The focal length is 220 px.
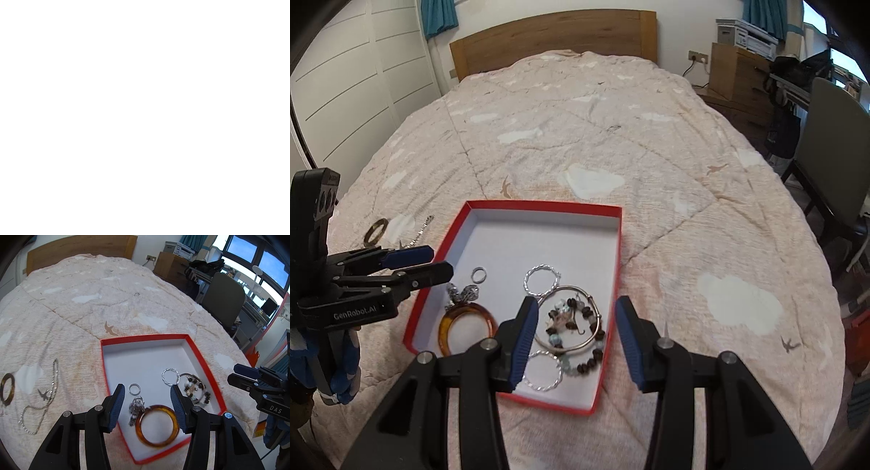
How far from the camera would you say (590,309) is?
20.8 cm

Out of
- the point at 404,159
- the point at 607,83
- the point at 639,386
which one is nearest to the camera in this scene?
the point at 639,386

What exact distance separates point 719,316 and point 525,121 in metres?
0.605

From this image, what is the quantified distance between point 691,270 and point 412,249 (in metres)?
0.291

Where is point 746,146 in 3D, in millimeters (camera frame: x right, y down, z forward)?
(381, -218, 357)

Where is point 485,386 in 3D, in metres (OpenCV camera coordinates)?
(-0.028, 0.044, 0.055)

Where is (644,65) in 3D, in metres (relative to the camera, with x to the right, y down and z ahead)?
(0.352, -0.931, 0.842)

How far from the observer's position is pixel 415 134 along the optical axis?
0.657 meters

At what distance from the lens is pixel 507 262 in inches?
9.95

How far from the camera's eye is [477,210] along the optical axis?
0.279 m

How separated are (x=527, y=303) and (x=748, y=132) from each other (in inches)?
69.60

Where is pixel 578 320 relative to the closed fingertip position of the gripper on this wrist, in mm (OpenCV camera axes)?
(1, 38, 75)

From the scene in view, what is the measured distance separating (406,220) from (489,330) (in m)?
0.283

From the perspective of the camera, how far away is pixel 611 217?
246mm

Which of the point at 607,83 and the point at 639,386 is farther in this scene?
the point at 607,83

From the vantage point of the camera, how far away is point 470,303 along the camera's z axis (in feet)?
0.712

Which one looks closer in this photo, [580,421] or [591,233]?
[580,421]

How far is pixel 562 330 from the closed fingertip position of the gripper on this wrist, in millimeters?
87

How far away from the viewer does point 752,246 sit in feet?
0.732

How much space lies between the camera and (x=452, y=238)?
251mm

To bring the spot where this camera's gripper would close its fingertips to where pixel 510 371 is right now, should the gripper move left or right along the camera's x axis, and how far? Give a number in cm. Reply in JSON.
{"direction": "left", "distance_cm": 2.5}

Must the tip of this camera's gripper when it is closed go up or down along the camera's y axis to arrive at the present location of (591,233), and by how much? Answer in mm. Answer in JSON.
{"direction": "up", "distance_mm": 48}

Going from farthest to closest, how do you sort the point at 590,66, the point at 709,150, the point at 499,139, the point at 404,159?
1. the point at 590,66
2. the point at 404,159
3. the point at 499,139
4. the point at 709,150

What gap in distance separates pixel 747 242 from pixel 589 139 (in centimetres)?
35.5

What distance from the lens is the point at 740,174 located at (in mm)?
308

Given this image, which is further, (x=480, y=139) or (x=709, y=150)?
(x=480, y=139)

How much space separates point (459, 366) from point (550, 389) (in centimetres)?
13.6
